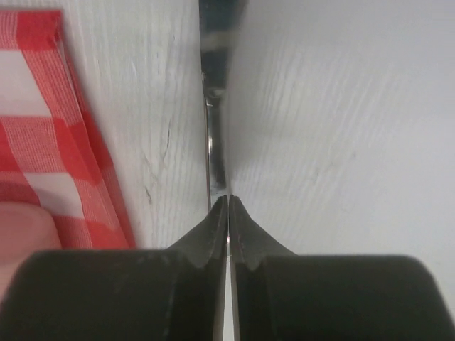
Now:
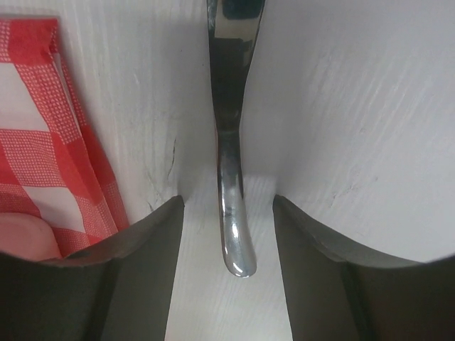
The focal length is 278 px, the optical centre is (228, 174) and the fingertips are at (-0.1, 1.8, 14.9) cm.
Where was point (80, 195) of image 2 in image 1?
[81, 178]
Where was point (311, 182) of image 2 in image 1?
[296, 160]
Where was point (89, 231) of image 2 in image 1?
[88, 216]
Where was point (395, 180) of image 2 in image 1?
[371, 156]
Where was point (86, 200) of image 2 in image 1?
[86, 183]
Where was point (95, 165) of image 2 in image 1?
[95, 148]
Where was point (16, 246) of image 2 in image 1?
[18, 233]
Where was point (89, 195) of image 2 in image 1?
[89, 177]
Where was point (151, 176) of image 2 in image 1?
[147, 159]
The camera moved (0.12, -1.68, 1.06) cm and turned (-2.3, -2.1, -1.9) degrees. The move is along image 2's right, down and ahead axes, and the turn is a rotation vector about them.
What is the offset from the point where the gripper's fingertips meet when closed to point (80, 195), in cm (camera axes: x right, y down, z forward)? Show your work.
Same point in image 1: (81, 178)
Lens distortion: small
Corrected for the turn = (81, 178) rotated by (2.3, 2.1, 1.9) degrees = (94, 162)
Disparity in y = 162 − 195 = -33 px
Pixels from centre = 162 − 174 = -12 px
Depth = (focal length × move down − pixels from centre × move ahead) / disparity = (278 × (-1.68) − (-12) × 1.06) / (-33) = (-467.04 − (-12.72)) / (-33) = -454.32 / (-33) = 13.8 cm
Right of the camera = (x − centre x) × depth / focal length = (80 − 228) × 13.8 / 278 = -7.3 cm
Down from the camera = (y − centre y) × depth / focal length = (195 − 174) × 13.8 / 278 = 1.0 cm
From the fingertips = (right, down, depth) − fingertips = (-7.3, 1.0, 13.8) − (-0.1, 1.8, 14.9) = (-7.2, -0.8, -1.1) cm
Is that point where the fingertips would close? no
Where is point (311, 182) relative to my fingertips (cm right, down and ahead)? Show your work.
Same point in image 1: (296, 160)
Lens distortion: small
Corrected for the turn = (296, 160) rotated by (2.3, 2.1, 1.9) degrees = (308, 151)
Disparity in y = 151 − 182 = -31 px
Pixels from centre = 151 − 174 = -23 px
Depth = (focal length × move down − pixels from centre × move ahead) / disparity = (278 × (-1.68) − (-23) × 1.06) / (-31) = (-467.04 − (-24.38)) / (-31) = -442.66 / (-31) = 14.3 cm
Right of the camera = (x − centre x) × depth / focal length = (311 − 228) × 14.3 / 278 = 4.3 cm
Down from the camera = (y − centre y) × depth / focal length = (182 − 174) × 14.3 / 278 = 0.4 cm
From the fingertips = (right, down, depth) − fingertips = (4.3, 0.4, 14.3) − (-0.1, 1.8, 14.9) = (4.4, -1.4, -0.6) cm
Is that point where the fingertips would close? maybe
